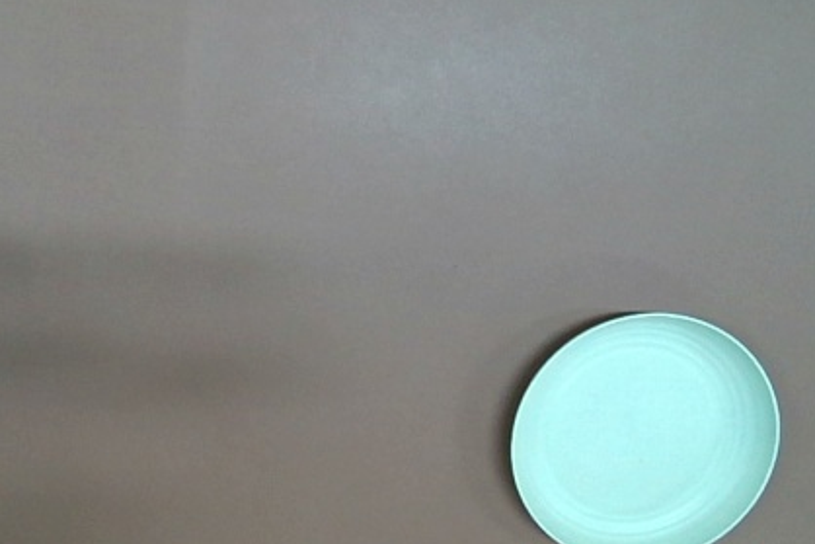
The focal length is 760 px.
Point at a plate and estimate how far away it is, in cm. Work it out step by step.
Position in the image: (650, 422)
Opposite edges: (513, 438), (778, 438)
Span in the image = 778 - 513 = 265 px
True span: about 22.6 cm
Distance from the camera = focal length * true span / span in the image = 760 * 22.6 / 265 = 64.8 cm
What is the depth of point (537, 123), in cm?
60.1
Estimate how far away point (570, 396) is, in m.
0.644
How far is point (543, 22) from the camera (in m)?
0.586
